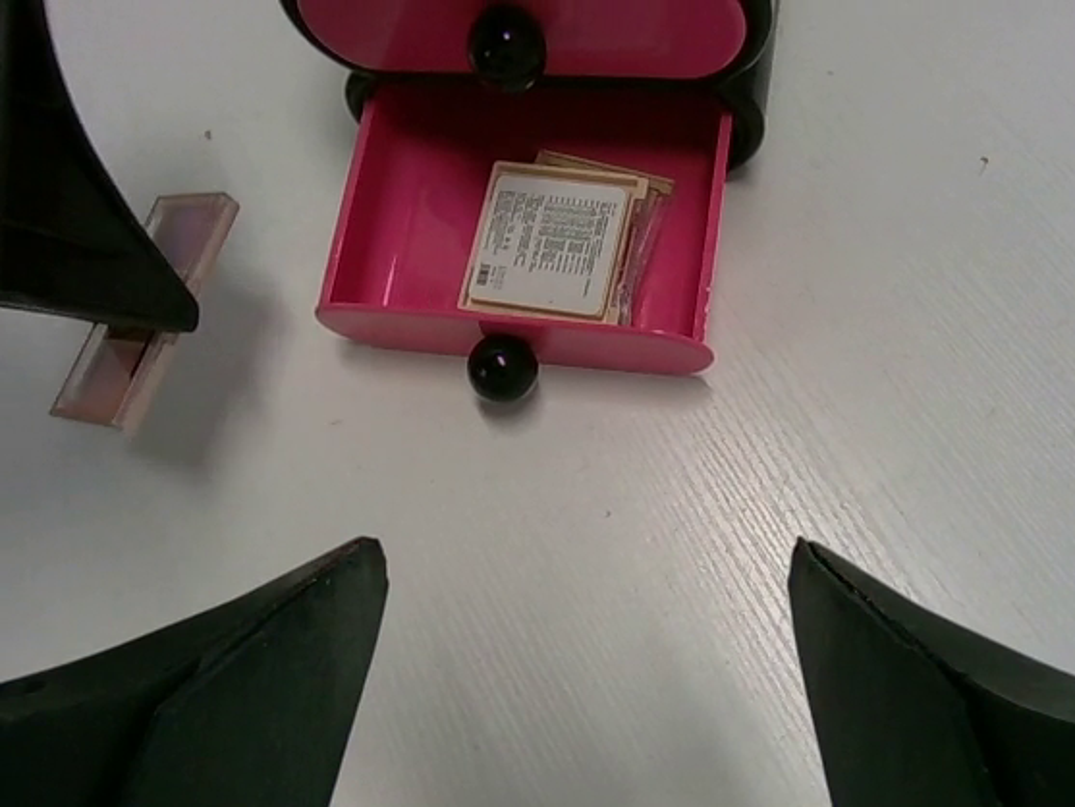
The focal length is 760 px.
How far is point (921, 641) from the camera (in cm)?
9.4
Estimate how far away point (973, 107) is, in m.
0.360
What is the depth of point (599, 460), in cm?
33.6
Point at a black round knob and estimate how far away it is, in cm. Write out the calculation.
Position in the image: (508, 53)
Edge pixels: (469, 48), (545, 48)
Apparent span = 545 - 469 = 76 px
True span: about 2.9 cm
Depth = focal length * true span / apparent span = 760 * 2.9 / 76 = 29.0 cm
